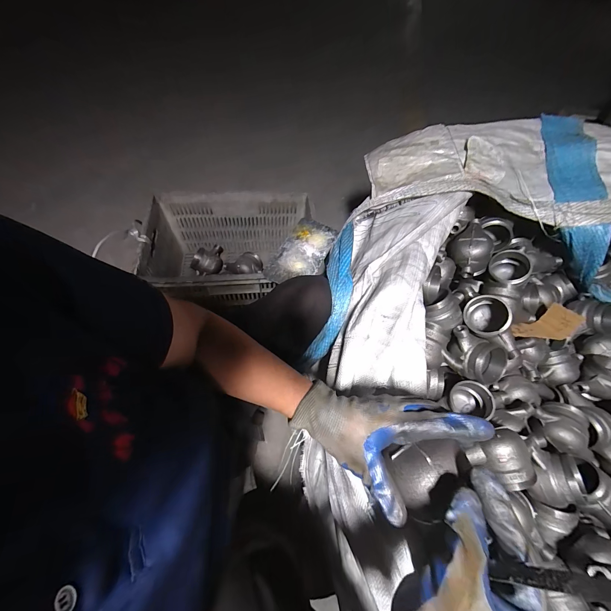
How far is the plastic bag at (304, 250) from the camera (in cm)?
71.0
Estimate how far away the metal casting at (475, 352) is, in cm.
52.4
